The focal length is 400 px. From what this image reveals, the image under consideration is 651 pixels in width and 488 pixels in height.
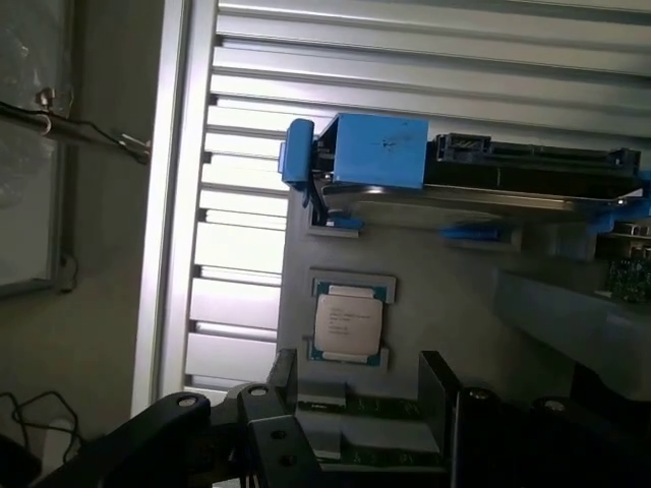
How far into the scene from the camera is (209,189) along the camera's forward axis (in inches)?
10.98

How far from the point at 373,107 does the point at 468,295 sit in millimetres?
142

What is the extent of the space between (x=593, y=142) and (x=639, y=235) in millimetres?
88

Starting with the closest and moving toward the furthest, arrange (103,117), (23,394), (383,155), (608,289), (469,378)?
(383,155) < (608,289) < (469,378) < (103,117) < (23,394)

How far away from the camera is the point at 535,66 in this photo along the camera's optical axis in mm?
265

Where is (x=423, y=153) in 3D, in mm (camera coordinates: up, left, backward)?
(27, -28, -113)

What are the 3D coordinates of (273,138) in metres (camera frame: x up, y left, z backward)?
(0.076, 0.035, -0.275)

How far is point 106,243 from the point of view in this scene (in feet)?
3.629

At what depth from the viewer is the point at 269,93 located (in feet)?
0.899

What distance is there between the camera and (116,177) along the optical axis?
109.1cm

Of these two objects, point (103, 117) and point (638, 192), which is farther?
point (103, 117)

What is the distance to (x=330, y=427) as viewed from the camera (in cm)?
27.4

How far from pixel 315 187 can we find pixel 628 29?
265 millimetres

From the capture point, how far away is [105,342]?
1.123 meters

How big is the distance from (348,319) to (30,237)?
1047mm

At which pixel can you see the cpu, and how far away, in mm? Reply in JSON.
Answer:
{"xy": [348, 323], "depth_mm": 258}

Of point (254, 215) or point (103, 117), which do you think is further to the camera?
point (103, 117)

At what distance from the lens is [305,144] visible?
110 mm
